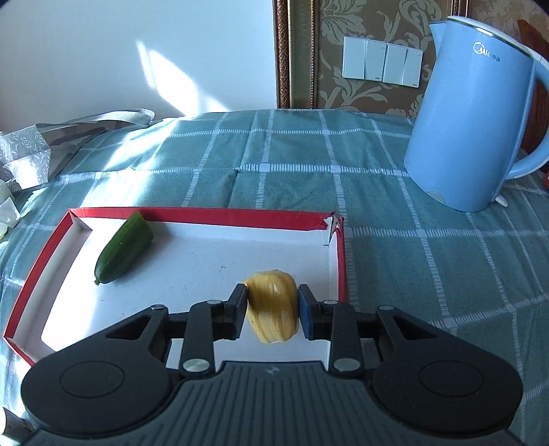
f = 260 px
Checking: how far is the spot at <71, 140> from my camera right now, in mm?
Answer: About 406 millimetres
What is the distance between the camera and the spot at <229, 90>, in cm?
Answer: About 54.4 centimetres
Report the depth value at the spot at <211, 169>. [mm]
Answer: About 328 millimetres
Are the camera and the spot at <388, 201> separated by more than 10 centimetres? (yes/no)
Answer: Yes
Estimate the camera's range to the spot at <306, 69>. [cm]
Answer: About 42.7 centimetres
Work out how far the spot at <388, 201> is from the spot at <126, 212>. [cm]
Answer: About 29.4 centimetres
